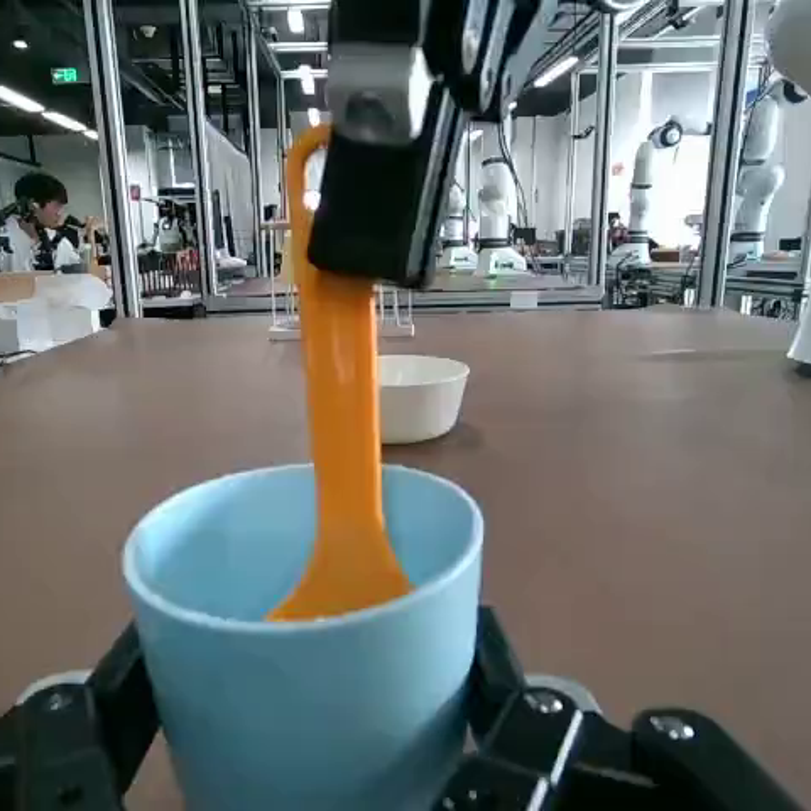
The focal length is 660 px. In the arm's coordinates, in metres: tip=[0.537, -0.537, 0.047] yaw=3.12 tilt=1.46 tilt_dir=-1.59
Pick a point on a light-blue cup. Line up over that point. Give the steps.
Light-blue cup: at (326, 713)
Where the gripper would land: (323, 627)
Offset right in the picture ≈ 0.005 m
Offset up in the picture ≈ -0.051 m
Picture right, in the arm's axes = (cos(yaw), sin(yaw)) = (cos(3.12), sin(3.12)) = (-1.000, 0.022)
Picture up, in the arm's axes = (-sin(yaw), cos(yaw)) = (-0.022, -1.000)
Move = offset right · picture right + offset up · picture up = 0.005 · (-1.000, 0.022) + (-0.051) · (-0.022, -1.000) = (-0.004, 0.051) m
Goal = tip + move = (0.537, -0.537) + (-0.004, 0.051) = (0.533, -0.486) m
Length of the move = √((-0.004)² + 0.051²) = 0.051 m
Lined up to begin with (within 0.02 m)? 0.051 ≥ 0.02, so no
